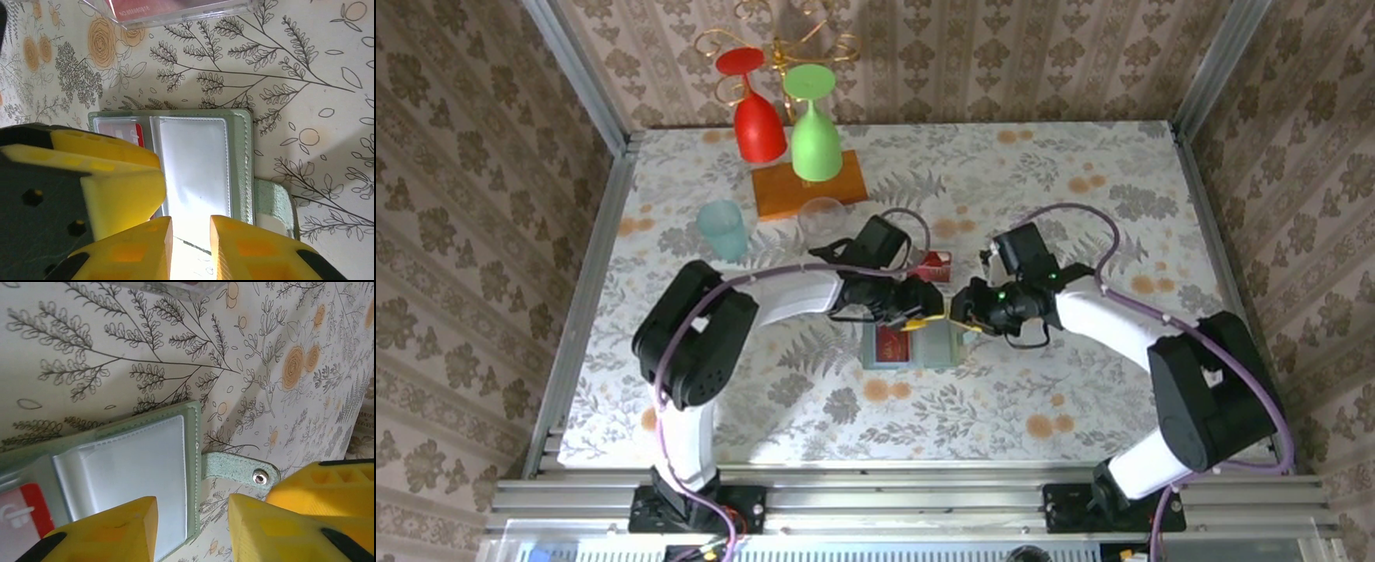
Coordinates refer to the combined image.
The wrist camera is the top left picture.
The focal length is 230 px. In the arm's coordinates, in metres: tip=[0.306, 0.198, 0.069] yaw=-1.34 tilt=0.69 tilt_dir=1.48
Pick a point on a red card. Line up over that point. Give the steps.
Red card: pixel (137, 133)
Spot straight below the gripper: (243, 185)
Gap right in the picture ≈ -0.082 m
Gap up in the picture ≈ 0.022 m
Picture right, in the arm's axes = (cos(yaw), sin(yaw)) = (cos(-1.34), sin(-1.34)) = (0.229, -0.973)
Picture up, in the arm's axes = (-sin(yaw), cos(yaw)) = (0.973, 0.229)
Move = gap right × picture right + gap up × picture up = -0.082 × (0.229, -0.973) + 0.022 × (0.973, 0.229) = (0.003, 0.085) m
New position = tip + move = (0.306, 0.198) + (0.003, 0.085) = (0.309, 0.283) m
Length of the move = √(0.003² + 0.085²) = 0.085 m
Lined up already (within 0.02 m)? 0.085 ≥ 0.02, so no
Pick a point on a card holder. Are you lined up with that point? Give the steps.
Card holder: pixel (192, 169)
Spot straight below the gripper: (243, 185)
Gap right in the picture ≈ -0.035 m
Gap up in the picture ≈ 0.002 m
Picture right, in the arm's axes = (cos(yaw), sin(yaw)) = (cos(-1.34), sin(-1.34)) = (0.229, -0.973)
Picture up, in the arm's axes = (-sin(yaw), cos(yaw)) = (0.973, 0.229)
Move = gap right × picture right + gap up × picture up = -0.035 × (0.229, -0.973) + 0.002 × (0.973, 0.229) = (-0.006, 0.035) m
New position = tip + move = (0.306, 0.198) + (-0.006, 0.035) = (0.300, 0.233) m
Length of the move = √((-0.006)² + 0.035²) = 0.036 m
Lined up (within 0.02 m)? 0.036 ≥ 0.02, so no
